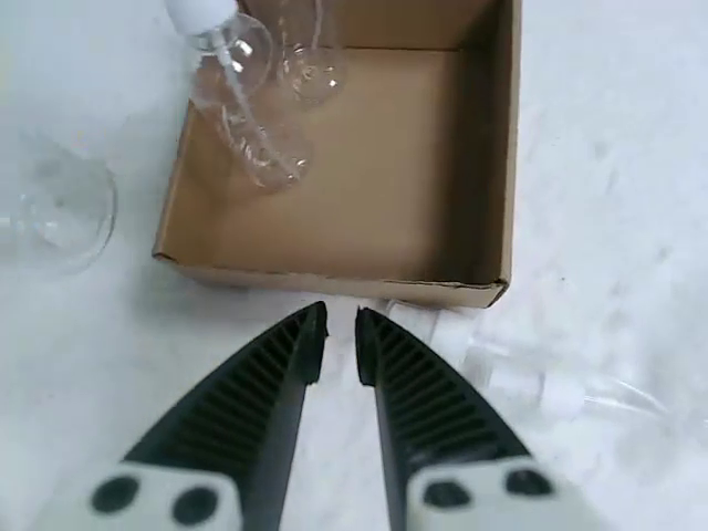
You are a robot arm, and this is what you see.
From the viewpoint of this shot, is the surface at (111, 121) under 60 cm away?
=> Yes
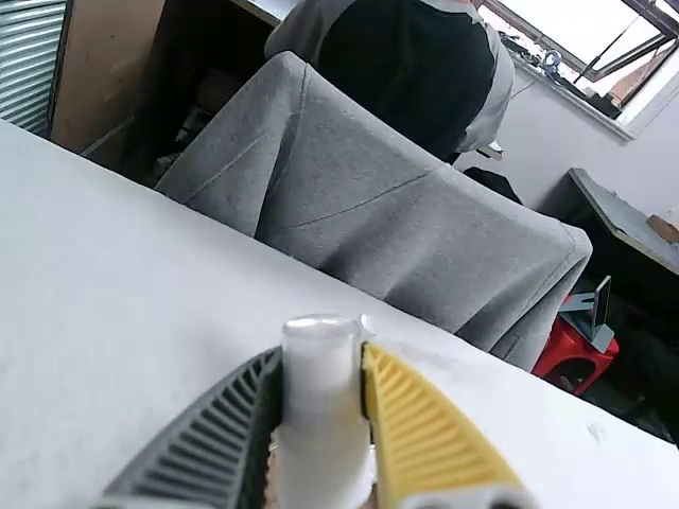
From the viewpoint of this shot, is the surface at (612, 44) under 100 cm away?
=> No
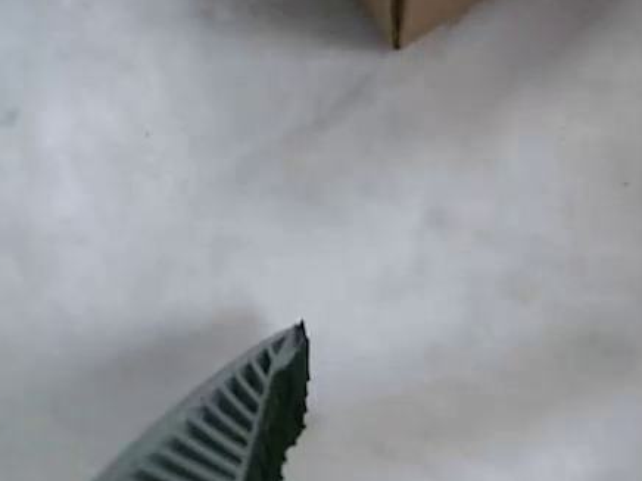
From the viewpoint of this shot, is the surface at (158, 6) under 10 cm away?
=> No
